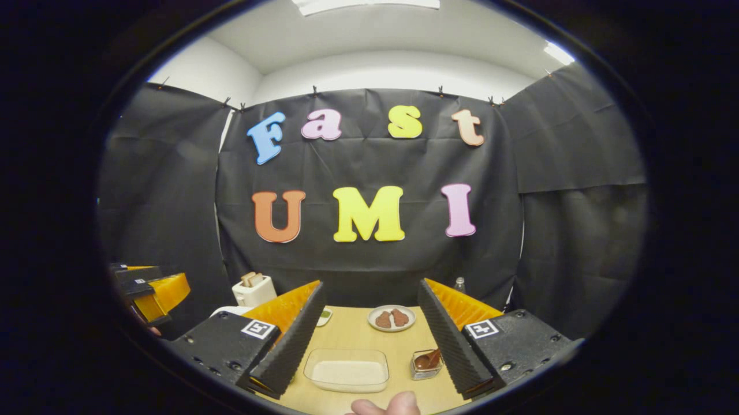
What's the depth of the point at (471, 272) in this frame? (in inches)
approximately 34.7 in
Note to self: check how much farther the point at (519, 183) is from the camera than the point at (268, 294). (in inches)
approximately 7.5 in
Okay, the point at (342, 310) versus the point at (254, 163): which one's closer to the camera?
the point at (342, 310)
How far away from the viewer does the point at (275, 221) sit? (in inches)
approximately 36.3 in
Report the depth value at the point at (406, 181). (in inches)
approximately 37.6 in
